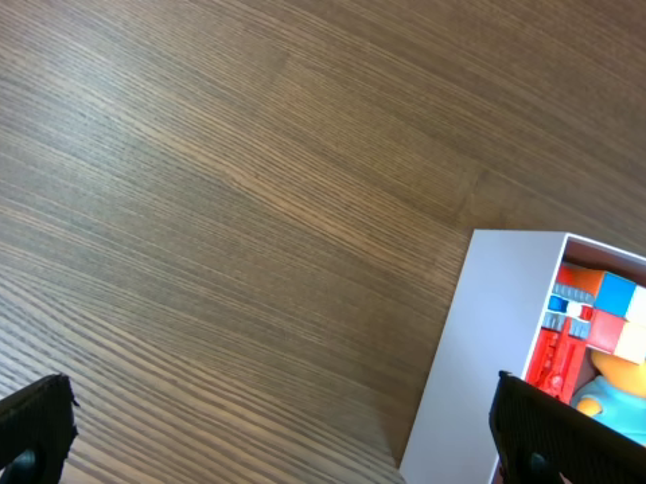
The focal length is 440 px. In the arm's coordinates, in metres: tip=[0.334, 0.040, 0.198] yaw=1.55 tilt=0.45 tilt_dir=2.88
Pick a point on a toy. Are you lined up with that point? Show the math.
Toy: at (611, 398)
Spot straight below the gripper: (248, 284)
Offset right in the image: about 0.260 m
Offset up in the image: about -0.082 m
Image right, in the arm's axes = (cos(yaw), sin(yaw)) = (cos(1.55), sin(1.55)) = (0.021, 1.000)
Image up, in the arm's axes = (-sin(yaw), cos(yaw)) = (-1.000, 0.021)
Move = offset right * image right + offset up * image up = 0.260 * (0.021, 1.000) + (-0.082) * (-1.000, 0.021) = (0.087, 0.258) m
New position = tip + move = (0.334, 0.040) + (0.087, 0.258) = (0.421, 0.298) m
Distance to move = sqrt(0.087^2 + 0.258^2) = 0.272 m
Lined up (within 0.02 m)? 0.272 >= 0.02, so no
